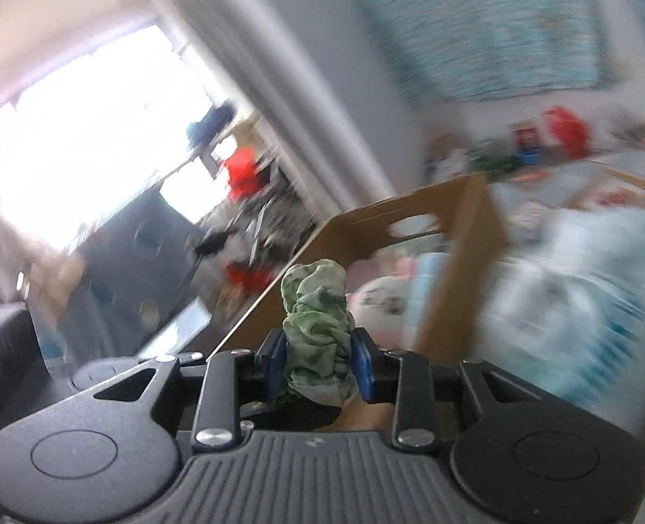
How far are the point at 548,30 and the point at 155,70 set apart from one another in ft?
9.908

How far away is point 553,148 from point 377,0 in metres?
1.288

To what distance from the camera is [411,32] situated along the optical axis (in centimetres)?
157.9

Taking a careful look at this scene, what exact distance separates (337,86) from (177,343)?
1434 mm

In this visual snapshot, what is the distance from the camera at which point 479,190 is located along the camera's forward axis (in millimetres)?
404

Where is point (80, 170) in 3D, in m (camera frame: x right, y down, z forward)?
(-1.942, -0.732, 2.175)

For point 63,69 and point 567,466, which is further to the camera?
point 63,69

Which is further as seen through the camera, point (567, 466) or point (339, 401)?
point (339, 401)

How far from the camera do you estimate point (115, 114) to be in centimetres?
232.2

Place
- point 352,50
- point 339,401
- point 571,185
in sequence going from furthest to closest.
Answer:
1. point 352,50
2. point 571,185
3. point 339,401

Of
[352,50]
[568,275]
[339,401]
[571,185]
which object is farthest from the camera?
[352,50]

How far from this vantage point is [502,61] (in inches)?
53.65

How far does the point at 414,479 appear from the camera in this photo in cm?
4.7

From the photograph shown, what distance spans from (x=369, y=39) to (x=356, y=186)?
934 millimetres

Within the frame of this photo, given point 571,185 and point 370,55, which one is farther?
point 370,55

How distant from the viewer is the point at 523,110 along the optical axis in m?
1.474

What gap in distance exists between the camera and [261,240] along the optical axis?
2196 millimetres

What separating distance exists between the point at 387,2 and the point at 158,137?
2107 mm

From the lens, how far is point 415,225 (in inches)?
20.56

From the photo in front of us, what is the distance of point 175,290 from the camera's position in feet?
7.734

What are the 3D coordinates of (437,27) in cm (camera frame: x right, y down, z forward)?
(63.2, -126.6, 146.2)

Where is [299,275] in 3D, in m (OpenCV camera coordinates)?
(-0.010, 0.006, 0.148)

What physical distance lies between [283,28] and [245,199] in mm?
1257
